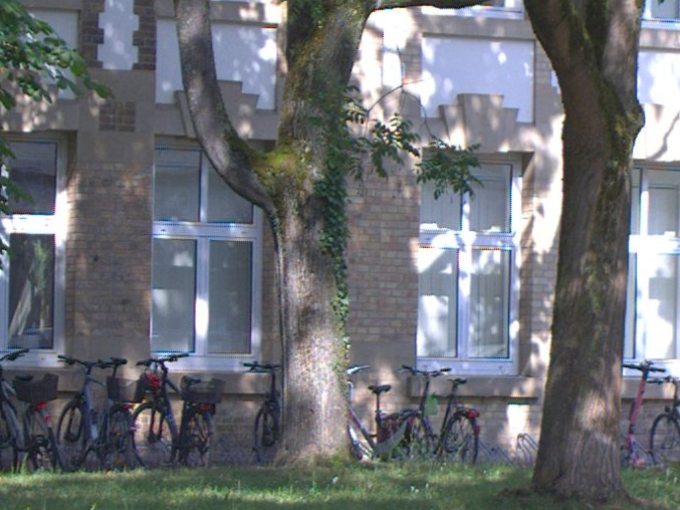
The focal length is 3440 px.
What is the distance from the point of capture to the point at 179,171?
111ft

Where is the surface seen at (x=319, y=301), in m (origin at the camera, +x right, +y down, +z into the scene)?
(-0.16, 0.38, 28.24)

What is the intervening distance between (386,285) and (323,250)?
6348 mm

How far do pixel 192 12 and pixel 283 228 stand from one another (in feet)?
8.26

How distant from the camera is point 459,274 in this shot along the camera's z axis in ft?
118

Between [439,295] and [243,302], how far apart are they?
6.61 feet

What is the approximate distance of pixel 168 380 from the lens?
31427mm

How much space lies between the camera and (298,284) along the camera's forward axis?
34558mm

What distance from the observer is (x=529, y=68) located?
1398 inches

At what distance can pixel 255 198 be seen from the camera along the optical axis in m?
34.9

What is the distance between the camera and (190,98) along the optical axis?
111 feet

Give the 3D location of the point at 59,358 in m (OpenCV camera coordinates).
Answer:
(-2.55, 0.94, 31.25)

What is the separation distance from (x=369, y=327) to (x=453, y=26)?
24.7ft

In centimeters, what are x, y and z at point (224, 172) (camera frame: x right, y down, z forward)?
(-117, -83, 3474)

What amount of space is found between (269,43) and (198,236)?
208cm

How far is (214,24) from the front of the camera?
33966 millimetres

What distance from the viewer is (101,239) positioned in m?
33.7
